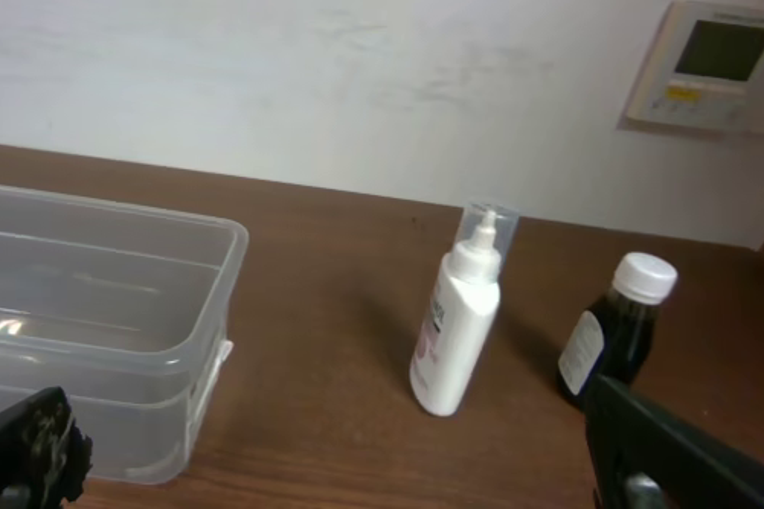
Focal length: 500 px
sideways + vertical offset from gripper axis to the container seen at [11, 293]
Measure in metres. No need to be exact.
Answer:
left by 0.22 metres; down by 0.11 metres
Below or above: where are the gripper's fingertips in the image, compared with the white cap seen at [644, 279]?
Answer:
below
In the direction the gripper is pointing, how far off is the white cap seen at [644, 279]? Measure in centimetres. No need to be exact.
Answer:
19 centimetres
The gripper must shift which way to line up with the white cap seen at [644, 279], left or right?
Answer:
right
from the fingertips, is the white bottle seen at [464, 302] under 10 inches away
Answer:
yes
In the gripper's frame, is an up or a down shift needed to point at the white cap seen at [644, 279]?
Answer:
down
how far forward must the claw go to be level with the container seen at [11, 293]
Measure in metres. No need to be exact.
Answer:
0.23 metres
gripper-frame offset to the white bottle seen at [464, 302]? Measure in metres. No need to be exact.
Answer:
right by 0.09 metres; down by 0.08 metres; forward by 0.17 metres
